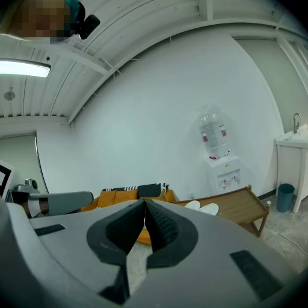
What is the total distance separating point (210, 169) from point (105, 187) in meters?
2.093

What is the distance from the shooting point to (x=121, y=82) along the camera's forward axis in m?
1.341

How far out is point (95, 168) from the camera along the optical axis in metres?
1.917

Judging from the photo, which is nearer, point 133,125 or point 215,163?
point 215,163

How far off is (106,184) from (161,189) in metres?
1.361

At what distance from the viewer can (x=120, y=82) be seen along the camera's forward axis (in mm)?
1345

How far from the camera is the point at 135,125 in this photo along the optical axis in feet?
4.468

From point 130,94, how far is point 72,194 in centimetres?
162.2

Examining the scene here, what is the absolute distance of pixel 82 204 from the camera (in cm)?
12.1

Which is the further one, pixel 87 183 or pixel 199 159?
pixel 87 183

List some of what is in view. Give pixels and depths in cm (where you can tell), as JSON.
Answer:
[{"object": "table", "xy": [240, 207]}, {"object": "slippers", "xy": [204, 209], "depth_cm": 53.2}]

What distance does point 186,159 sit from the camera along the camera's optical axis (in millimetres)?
1156

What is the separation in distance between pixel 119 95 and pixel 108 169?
148.5 cm

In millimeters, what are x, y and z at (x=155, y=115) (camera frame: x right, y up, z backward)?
(27, 538, -1221)

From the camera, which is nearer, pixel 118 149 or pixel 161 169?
pixel 161 169

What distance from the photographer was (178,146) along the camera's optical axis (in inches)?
46.17

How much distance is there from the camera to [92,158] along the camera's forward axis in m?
1.903

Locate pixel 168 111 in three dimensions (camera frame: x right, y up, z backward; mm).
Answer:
(203, 564, -1146)
